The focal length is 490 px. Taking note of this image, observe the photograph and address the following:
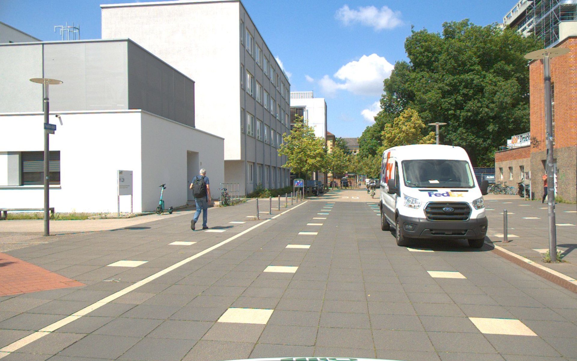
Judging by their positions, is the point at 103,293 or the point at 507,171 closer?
the point at 103,293

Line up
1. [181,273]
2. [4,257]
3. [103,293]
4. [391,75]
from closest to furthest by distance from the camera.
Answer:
[103,293] < [181,273] < [4,257] < [391,75]

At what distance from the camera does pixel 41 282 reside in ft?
23.1

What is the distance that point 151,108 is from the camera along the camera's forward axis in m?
26.7

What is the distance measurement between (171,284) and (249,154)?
37.3 m

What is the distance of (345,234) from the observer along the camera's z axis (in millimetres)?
13858

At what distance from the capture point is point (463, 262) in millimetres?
9129

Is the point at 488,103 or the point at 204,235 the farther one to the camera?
the point at 488,103

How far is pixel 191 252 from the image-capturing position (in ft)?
32.8

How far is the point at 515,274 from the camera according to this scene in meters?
8.07

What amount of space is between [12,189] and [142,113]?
7.00m

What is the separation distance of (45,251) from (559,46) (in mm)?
10753

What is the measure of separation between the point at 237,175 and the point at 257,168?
720cm

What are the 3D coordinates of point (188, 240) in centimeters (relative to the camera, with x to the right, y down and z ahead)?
(-257, 148, 1192)

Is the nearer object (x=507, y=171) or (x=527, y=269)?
(x=527, y=269)

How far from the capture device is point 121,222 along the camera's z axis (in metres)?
16.9

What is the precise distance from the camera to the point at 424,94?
189ft

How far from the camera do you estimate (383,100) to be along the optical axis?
6660 centimetres

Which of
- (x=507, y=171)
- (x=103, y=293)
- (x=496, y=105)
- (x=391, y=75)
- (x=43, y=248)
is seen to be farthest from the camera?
(x=391, y=75)

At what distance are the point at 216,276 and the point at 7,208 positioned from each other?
18.9 meters

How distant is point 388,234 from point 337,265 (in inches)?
224

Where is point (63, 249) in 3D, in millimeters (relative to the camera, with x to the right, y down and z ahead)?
(-4895, 1457, 10322)

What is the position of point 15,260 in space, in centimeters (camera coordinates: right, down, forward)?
(-509, 145, 890)
